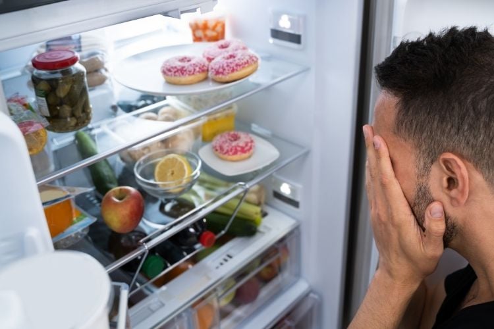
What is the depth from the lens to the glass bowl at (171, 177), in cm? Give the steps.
Edges: (133, 173), (200, 173)
Real span across the view ≈ 17.6 cm
Span in the image = 200 − 133 = 67 px
Focal length ≈ 520 px
Depth = focal length × real span / span in the image = 520 × 17.6 / 67 = 136.6 cm
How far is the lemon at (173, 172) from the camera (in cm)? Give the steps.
Edges: (173, 153), (173, 192)
Real span across the view ≈ 10.2 cm
Span in the image = 192 − 153 = 39 px
Depth = focal length × real span / span in the image = 520 × 10.2 / 39 = 136.0 cm
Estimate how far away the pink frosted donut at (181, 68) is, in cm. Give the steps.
Edges: (160, 70), (208, 70)
Real span across the view ≈ 11.6 cm
Span in the image = 208 − 160 = 48 px
Depth = focal length × real span / span in the image = 520 × 11.6 / 48 = 125.7 cm
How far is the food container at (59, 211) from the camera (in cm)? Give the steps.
Edges: (43, 185), (56, 236)
Real span across the view ≈ 11.0 cm
Span in the image = √((56 − 43)² + (236 − 185)²) = 53 px
Depth = focal length × real span / span in the image = 520 × 11.0 / 53 = 107.9 cm
